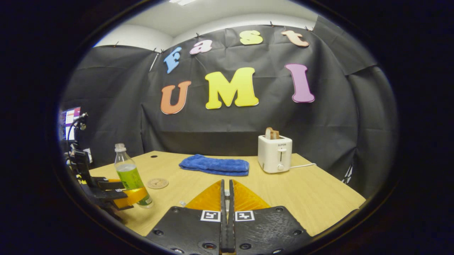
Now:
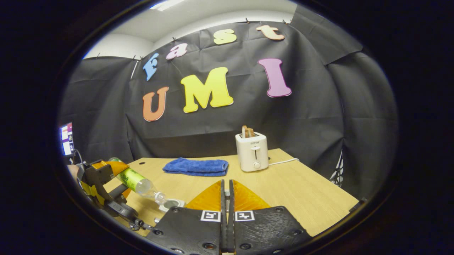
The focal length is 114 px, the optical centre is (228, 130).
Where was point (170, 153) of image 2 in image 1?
[185, 148]
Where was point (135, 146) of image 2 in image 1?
[148, 138]
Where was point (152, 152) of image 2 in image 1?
[165, 145]
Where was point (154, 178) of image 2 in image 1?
[168, 174]
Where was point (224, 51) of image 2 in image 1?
[251, 52]
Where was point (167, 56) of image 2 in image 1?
[191, 51]
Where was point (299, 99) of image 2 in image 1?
[320, 107]
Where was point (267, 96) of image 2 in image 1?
[292, 100]
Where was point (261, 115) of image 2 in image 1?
[285, 119]
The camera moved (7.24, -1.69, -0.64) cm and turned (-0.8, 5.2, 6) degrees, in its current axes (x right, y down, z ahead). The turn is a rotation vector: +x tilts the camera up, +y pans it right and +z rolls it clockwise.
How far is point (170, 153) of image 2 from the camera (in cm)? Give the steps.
Match in image 1: (185, 148)
Lens distortion: too large to triangulate
Depth ≈ 74.8 cm
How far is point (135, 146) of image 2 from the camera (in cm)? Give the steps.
Match in image 1: (148, 138)
Lens distortion: too large to triangulate
Depth ≈ 81.7 cm
